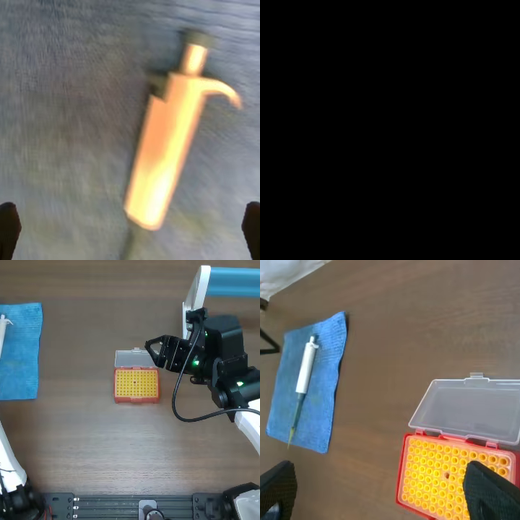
Gripper needs to go left or right to reach the cloth near (319, 397)?
Answer: left
What's the sideways correction so the jaws line up with the tip box near (453, 476)?
Answer: right: 2.9 in
Up or down, and how much, to bring the fingers in line with the tip box near (453, 476) in the wrist camera picture?
Answer: down: 4.5 in
